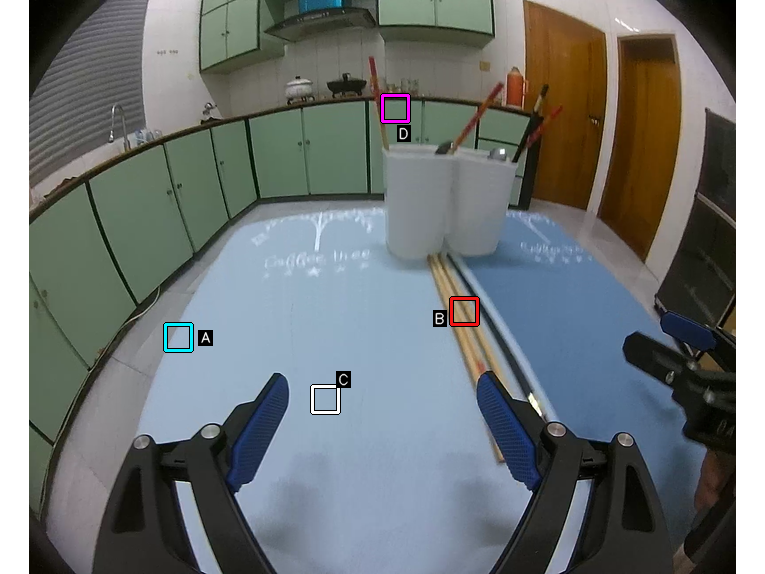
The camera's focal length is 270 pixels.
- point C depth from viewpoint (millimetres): 178
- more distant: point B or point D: point D
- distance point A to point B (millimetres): 288
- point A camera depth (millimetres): 218
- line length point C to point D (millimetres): 1835
